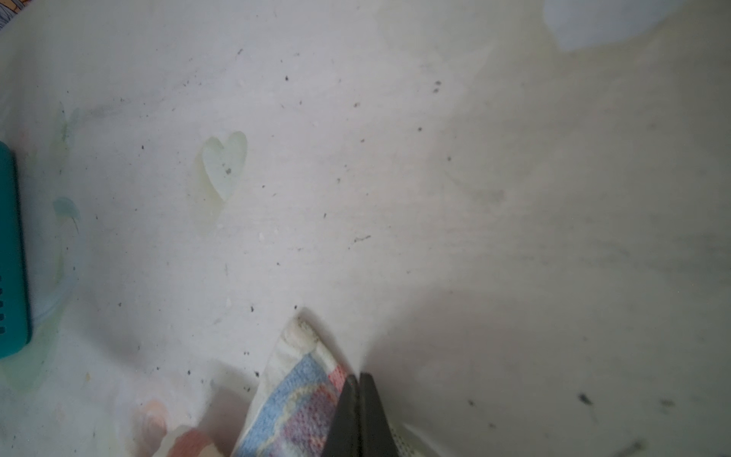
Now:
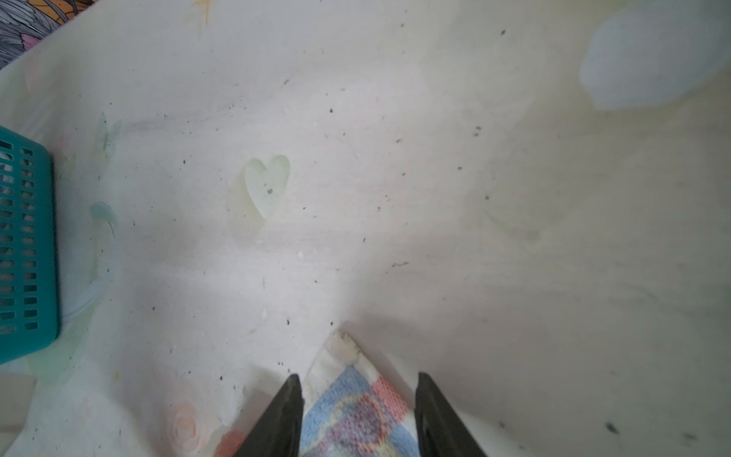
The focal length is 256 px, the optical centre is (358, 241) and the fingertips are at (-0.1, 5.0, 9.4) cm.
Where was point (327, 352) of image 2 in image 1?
[284, 341]
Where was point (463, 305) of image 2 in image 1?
[428, 278]
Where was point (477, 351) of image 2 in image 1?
[443, 326]
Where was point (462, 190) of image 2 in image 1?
[423, 153]
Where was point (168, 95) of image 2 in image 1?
[123, 77]
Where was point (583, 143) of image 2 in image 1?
[548, 90]
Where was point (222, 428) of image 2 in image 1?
[181, 428]
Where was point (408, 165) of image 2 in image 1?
[367, 130]
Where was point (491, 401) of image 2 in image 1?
[460, 377]
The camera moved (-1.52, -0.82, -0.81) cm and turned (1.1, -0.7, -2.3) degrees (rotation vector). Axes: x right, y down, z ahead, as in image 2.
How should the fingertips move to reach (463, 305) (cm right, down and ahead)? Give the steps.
Match in image 1: (428, 278)
Lens distortion: small
Corrected for the turn = (428, 278) rotated by (-1.1, 0.7, 2.3) degrees = (430, 286)
Shift in x = 430 - 463 = -33 px
Pixels from centre = 430 - 358 = 72 px
Depth = (focal length * move right - pixels from centre * move ahead) / shift = (256 * (-1.52) - 72 * (-0.81)) / (-33) = (-389.12 - (-58.32)) / (-33) = -330.8 / (-33) = 10.0 cm
Right of the camera = (x - centre x) * depth / focal length = (463 - 358) * 10.0 / 256 = 4.1 cm
Down from the camera = (y - centre y) * depth / focal length = (305 - 241) * 10.0 / 256 = 2.5 cm
From the fingertips = (right, down, depth) - fingertips = (4.1, 2.5, 10.0) - (-0.1, 5.0, 9.4) = (4.2, -2.5, 0.6) cm
Between the fingers? no
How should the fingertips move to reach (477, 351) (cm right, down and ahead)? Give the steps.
Match in image 1: (443, 326)
Lens distortion: small
Corrected for the turn = (443, 326) rotated by (-1.1, 0.7, 2.3) degrees = (443, 335)
Shift in x = 443 - 477 = -34 px
Pixels from centre = 443 - 358 = 85 px
Depth = (focal length * move right - pixels from centre * move ahead) / shift = (256 * (-1.52) - 85 * (-0.81)) / (-34) = (-389.12 - (-68.85)) / (-34) = -320.27 / (-34) = 9.4 cm
Right of the camera: about 4.4 cm
Down from the camera: about 3.8 cm
From the fingertips = (right, down, depth) - fingertips = (4.4, 3.8, 9.4) - (-0.1, 5.0, 9.4) = (4.5, -1.2, 0.0) cm
Between the fingers? maybe
